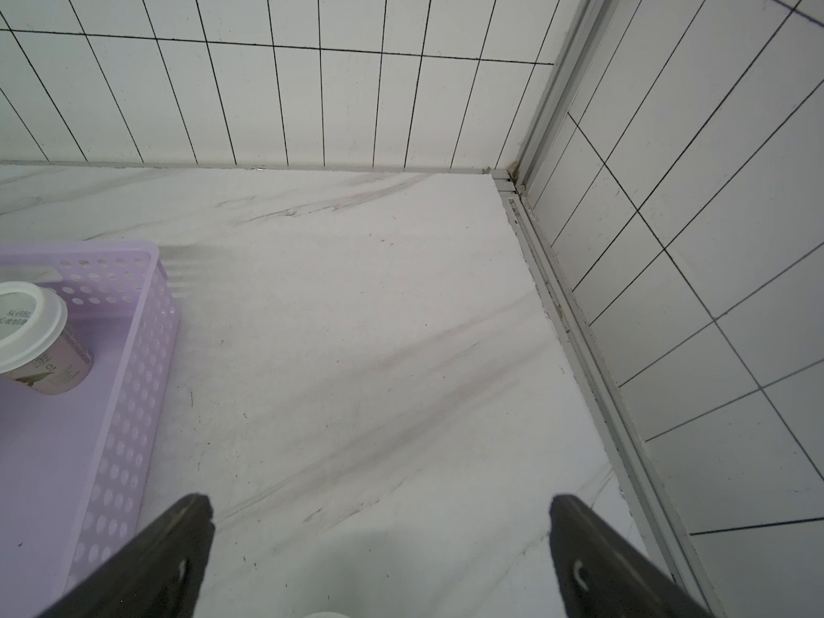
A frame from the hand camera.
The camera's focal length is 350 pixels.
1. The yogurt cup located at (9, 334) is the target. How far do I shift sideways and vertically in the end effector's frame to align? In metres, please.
0.285 metres to the left, 0.044 metres down
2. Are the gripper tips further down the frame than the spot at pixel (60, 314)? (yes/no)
Yes
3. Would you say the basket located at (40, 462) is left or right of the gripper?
Left
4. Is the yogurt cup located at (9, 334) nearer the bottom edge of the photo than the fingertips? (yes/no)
No
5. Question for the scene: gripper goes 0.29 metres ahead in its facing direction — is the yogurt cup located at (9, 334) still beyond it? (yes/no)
No
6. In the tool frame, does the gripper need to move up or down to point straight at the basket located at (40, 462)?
Down
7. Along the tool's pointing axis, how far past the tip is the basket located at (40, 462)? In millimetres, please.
135 millimetres
